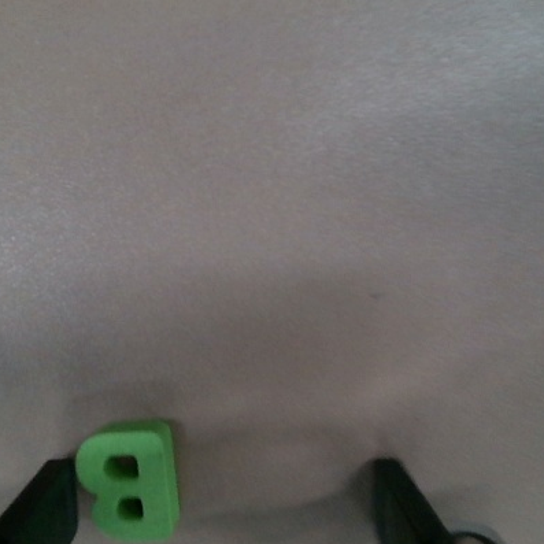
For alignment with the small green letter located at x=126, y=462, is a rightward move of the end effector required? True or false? false
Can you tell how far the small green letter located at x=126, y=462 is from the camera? about 14.6 cm
